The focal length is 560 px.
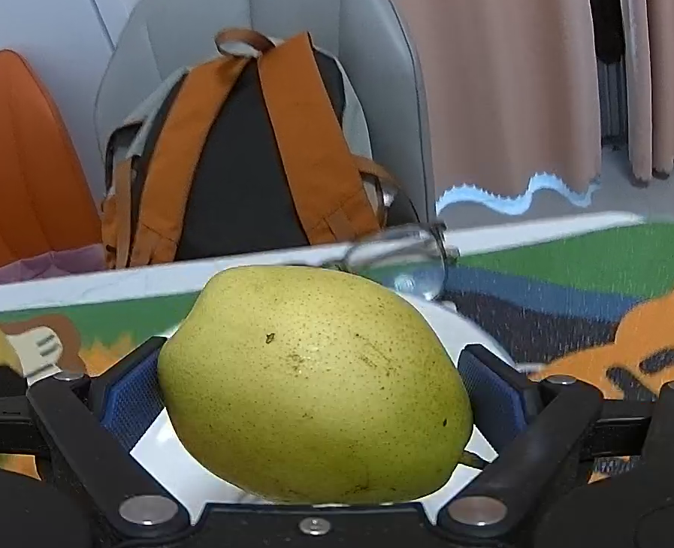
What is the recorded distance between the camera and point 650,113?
52.17 inches

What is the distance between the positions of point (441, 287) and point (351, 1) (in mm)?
421

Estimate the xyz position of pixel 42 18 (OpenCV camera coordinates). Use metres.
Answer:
(-0.545, -0.460, 0.851)

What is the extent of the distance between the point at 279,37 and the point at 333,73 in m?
0.129

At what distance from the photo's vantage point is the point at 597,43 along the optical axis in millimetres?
1316

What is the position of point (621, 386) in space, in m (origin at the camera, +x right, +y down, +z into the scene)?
(0.129, 0.054, 0.230)

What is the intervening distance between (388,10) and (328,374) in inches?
22.18

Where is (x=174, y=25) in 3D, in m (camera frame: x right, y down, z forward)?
(-0.225, -0.340, 0.698)

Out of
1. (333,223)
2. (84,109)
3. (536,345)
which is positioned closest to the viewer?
(536,345)

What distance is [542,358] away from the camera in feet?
0.841

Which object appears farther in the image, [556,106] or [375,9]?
[556,106]

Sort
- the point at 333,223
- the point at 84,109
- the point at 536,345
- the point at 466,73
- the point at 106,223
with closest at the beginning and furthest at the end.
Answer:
the point at 536,345, the point at 333,223, the point at 106,223, the point at 84,109, the point at 466,73

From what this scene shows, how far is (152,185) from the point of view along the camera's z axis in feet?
2.009

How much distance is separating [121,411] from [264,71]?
21.94 inches

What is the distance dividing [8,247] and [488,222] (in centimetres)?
120.0

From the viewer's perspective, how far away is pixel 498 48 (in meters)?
1.260

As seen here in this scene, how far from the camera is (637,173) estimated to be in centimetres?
145.5

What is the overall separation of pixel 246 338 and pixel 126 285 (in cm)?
32.3

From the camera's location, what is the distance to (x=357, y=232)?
557 mm

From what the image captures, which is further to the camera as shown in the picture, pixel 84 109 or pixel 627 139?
pixel 627 139

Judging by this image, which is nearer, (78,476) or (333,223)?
(78,476)

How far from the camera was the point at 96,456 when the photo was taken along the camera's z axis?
0.068 meters

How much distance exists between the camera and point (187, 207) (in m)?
0.594
